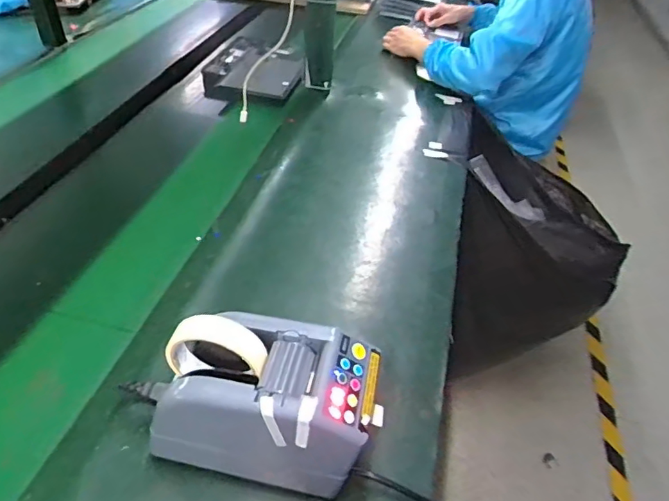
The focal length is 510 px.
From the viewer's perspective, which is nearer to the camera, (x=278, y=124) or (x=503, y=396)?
(x=278, y=124)

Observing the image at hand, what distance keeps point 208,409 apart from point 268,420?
6.3 centimetres

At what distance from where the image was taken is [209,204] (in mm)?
864

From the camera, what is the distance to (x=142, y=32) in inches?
60.22

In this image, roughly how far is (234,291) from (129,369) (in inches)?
6.38

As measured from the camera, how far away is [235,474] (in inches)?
20.12

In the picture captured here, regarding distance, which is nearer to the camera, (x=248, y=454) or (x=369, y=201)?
(x=248, y=454)

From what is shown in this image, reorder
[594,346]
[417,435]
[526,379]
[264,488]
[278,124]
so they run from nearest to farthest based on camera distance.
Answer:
[264,488] → [417,435] → [278,124] → [526,379] → [594,346]

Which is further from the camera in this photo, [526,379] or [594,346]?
[594,346]

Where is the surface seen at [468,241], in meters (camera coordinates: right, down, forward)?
(0.319, -0.020, 1.206)

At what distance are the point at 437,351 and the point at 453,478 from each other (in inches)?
30.50

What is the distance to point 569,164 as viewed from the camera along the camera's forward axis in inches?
94.20

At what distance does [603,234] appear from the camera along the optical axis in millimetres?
1171

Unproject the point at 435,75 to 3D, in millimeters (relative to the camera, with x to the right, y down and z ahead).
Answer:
(259, -449, 1305)

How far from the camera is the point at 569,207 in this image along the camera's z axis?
131.3 centimetres

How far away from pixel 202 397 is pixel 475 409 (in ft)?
3.443

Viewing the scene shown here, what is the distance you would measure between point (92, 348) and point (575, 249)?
3.217ft

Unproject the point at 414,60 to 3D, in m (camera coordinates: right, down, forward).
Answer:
(0.226, -0.541, 1.446)

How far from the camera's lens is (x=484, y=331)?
1354 mm

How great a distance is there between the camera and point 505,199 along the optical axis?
1474 millimetres

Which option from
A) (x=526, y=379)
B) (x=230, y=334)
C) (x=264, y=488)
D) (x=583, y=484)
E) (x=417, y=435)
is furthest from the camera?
(x=526, y=379)

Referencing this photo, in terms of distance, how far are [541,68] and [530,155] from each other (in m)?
0.230

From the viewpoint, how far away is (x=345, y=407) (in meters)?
0.453
